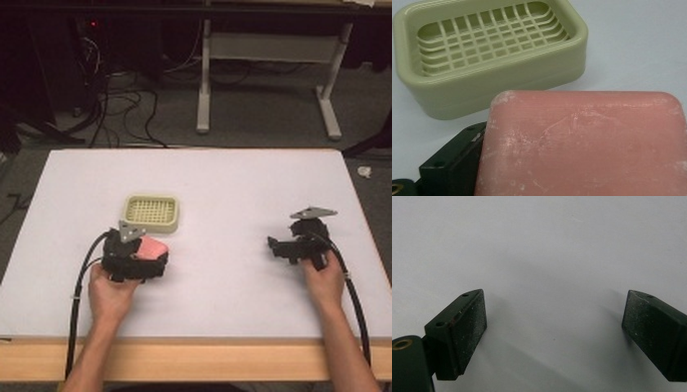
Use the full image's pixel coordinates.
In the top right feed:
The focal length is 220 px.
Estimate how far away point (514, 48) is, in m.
0.163
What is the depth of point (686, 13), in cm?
21.9
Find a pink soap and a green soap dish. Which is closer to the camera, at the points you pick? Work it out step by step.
Pink soap: at (589, 162), depth ~ 7.0 cm
Green soap dish: at (490, 50), depth ~ 15.8 cm
Depths: 7.0 < 15.8
Answer: pink soap
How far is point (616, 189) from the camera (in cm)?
6.6
